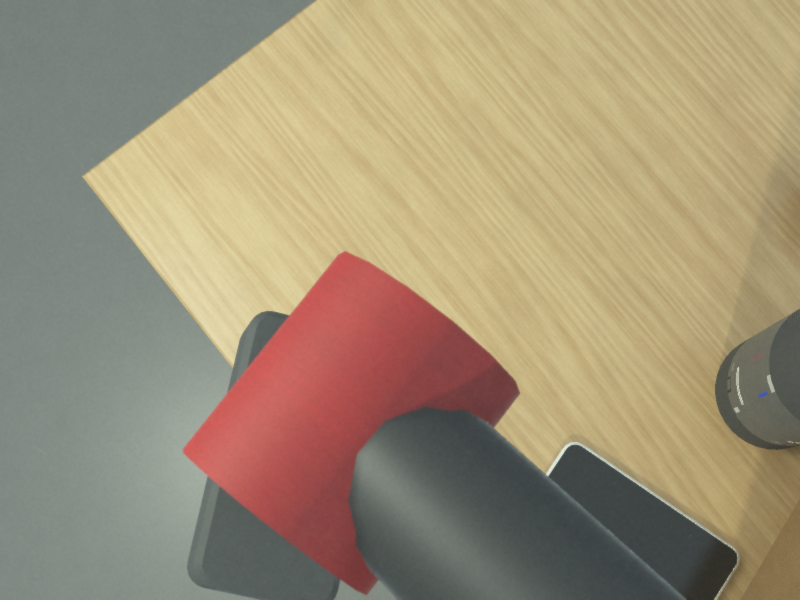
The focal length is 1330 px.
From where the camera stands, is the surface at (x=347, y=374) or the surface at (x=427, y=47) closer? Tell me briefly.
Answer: The surface at (x=347, y=374) is in front.
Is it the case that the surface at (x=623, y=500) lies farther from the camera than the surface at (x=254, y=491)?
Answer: Yes.
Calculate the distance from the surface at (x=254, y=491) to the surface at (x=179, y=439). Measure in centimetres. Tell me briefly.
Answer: Around 128.2 centimeters.
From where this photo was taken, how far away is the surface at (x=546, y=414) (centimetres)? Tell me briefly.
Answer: About 101.7 centimeters.
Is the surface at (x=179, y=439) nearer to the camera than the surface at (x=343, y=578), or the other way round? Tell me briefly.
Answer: The surface at (x=343, y=578) sits closer.
